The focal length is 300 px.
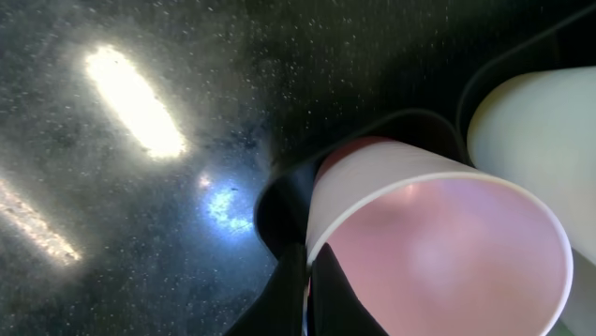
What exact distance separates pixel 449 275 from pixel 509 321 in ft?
0.08

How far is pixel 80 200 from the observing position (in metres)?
0.15

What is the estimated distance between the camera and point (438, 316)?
117 millimetres

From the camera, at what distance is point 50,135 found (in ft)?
0.47

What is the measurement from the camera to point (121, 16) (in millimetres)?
133

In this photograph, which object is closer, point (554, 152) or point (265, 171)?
point (554, 152)

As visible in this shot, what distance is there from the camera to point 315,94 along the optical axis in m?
0.16

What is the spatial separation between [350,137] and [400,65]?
46mm

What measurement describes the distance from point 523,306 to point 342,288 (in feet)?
0.25

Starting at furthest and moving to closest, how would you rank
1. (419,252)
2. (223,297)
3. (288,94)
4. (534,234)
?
(223,297), (288,94), (419,252), (534,234)

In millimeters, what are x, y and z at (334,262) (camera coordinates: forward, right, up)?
(84, 10, -26)

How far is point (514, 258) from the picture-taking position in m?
0.11

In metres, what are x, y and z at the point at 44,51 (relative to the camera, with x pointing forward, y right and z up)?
(0.131, -0.113, 0.052)

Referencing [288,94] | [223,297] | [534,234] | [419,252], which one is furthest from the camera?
[223,297]

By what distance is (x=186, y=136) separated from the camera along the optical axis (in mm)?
153

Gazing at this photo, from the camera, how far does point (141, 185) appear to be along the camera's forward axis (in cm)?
15.6

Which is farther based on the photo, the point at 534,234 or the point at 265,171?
the point at 265,171

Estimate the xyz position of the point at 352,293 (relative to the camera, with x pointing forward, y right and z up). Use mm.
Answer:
(71, 13, -29)

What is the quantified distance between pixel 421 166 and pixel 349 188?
2.3 centimetres

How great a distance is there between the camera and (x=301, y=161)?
0.16 meters

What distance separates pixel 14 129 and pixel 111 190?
0.05m

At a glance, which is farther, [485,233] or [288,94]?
[288,94]

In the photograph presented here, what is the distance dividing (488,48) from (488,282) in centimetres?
12.3
